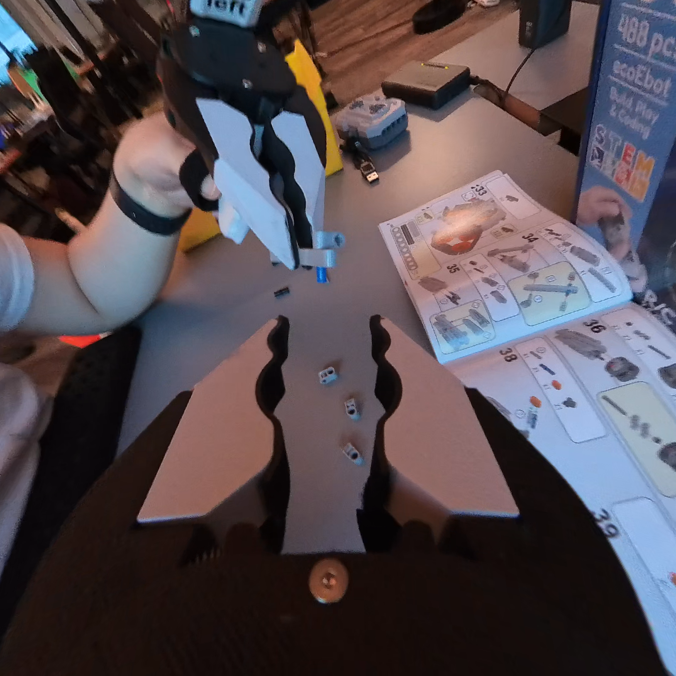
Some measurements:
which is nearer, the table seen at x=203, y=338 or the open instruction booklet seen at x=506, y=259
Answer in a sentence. Between the table seen at x=203, y=338 and the open instruction booklet seen at x=506, y=259, the one that comes first in depth is the open instruction booklet.
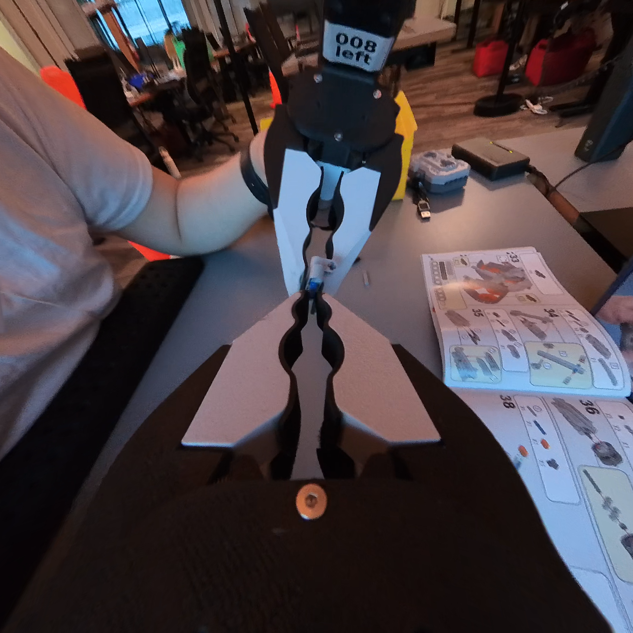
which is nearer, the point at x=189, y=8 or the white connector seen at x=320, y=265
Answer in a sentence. Between the point at x=189, y=8 and the white connector seen at x=320, y=265, the one that comes first in depth is the white connector seen at x=320, y=265.
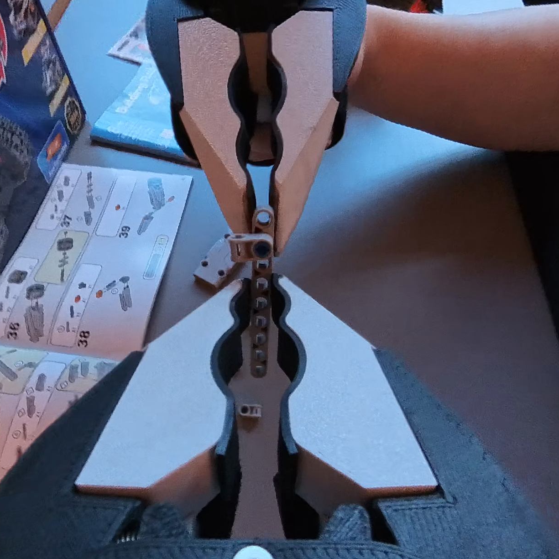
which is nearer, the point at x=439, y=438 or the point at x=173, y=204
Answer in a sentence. Between the point at x=439, y=438 and the point at x=173, y=204, the one that comes first in depth is the point at x=439, y=438.
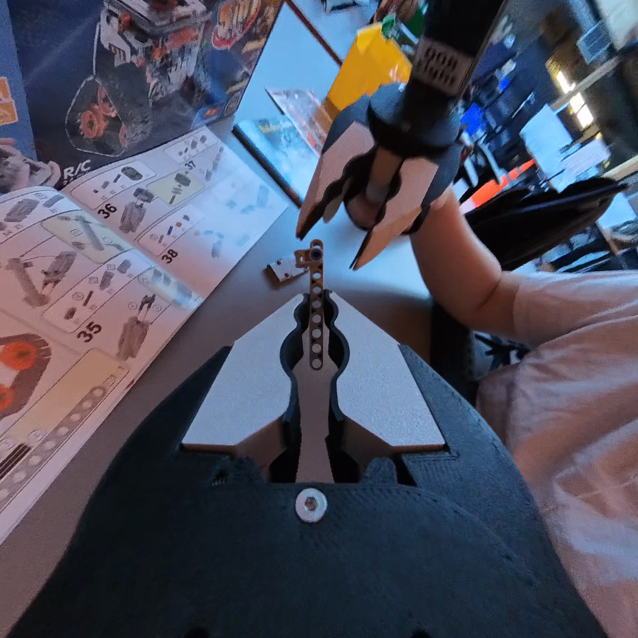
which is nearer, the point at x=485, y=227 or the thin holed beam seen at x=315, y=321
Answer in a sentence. Between the point at x=485, y=227 and the thin holed beam seen at x=315, y=321, the one that comes first in depth is the thin holed beam seen at x=315, y=321.
